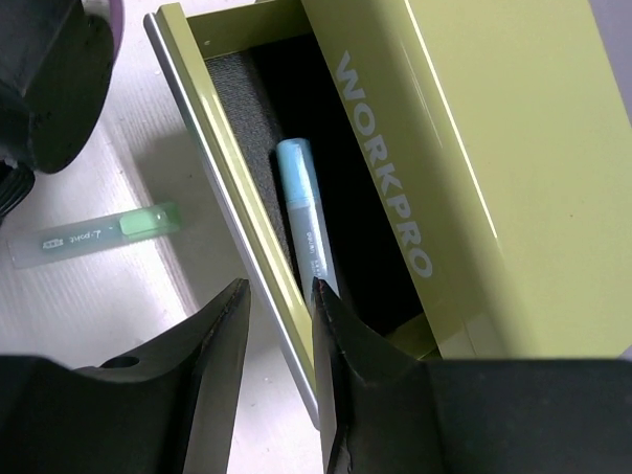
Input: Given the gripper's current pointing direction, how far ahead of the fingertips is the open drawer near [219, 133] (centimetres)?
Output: 9.5 centimetres
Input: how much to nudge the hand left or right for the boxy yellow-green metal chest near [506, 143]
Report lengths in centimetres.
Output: right 10.8 centimetres
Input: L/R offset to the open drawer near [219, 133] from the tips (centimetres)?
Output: left 3.5 centimetres
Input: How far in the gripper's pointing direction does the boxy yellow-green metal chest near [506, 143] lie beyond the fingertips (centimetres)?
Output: 8.2 centimetres
